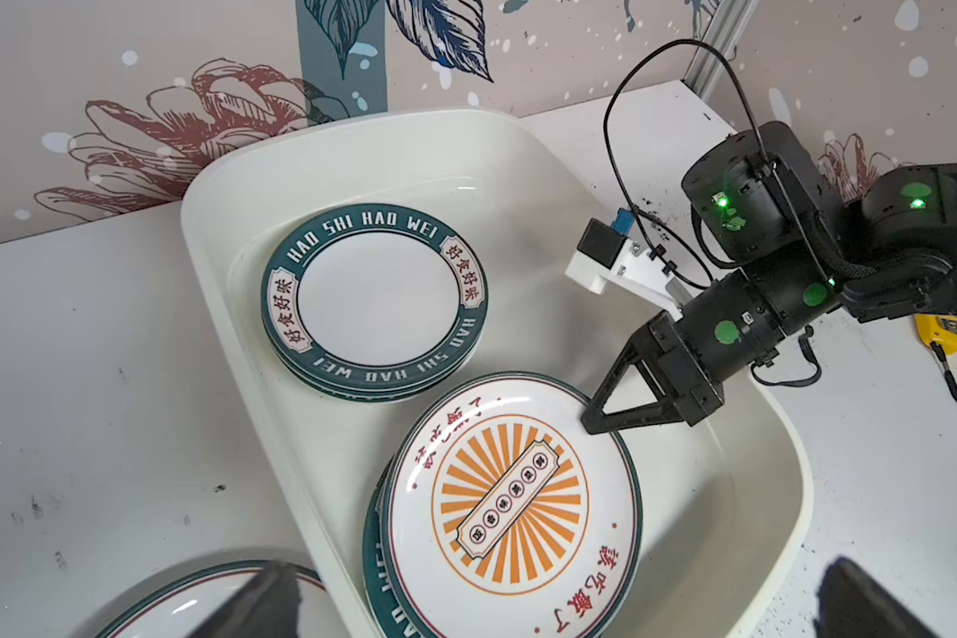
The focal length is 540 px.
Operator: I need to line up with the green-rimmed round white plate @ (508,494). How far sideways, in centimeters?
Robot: 3.5 cm to the left
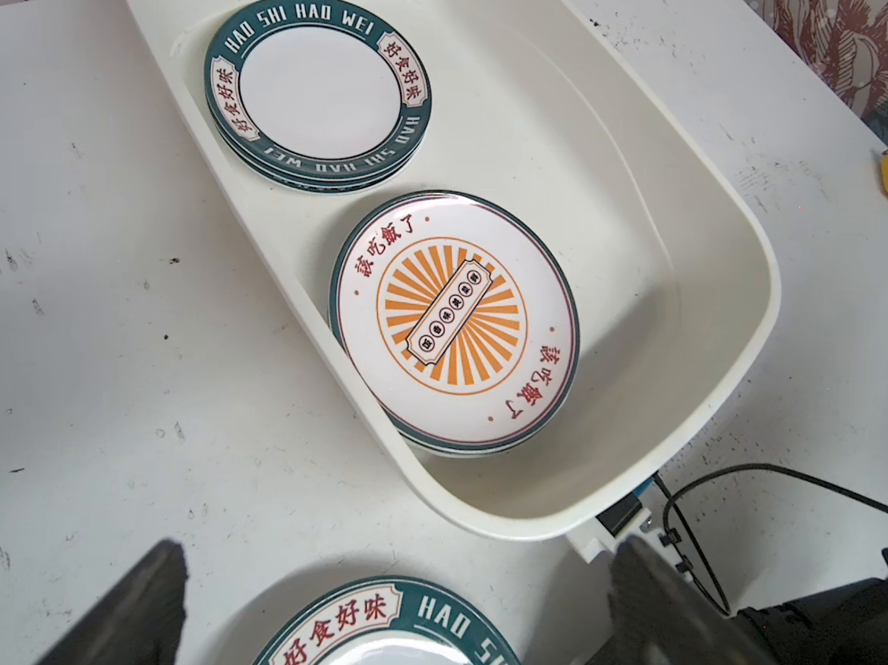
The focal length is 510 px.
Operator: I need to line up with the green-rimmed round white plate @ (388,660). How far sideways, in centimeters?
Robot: 0.5 cm to the left
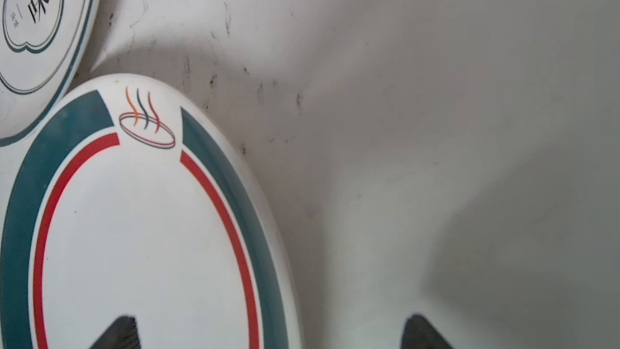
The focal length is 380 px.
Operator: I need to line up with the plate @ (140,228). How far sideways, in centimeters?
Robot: 6.1 cm to the left
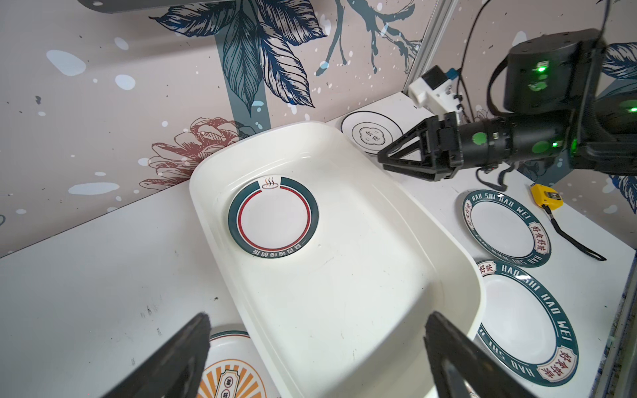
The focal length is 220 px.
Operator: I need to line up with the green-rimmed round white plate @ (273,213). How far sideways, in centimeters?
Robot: 8.7 cm to the left
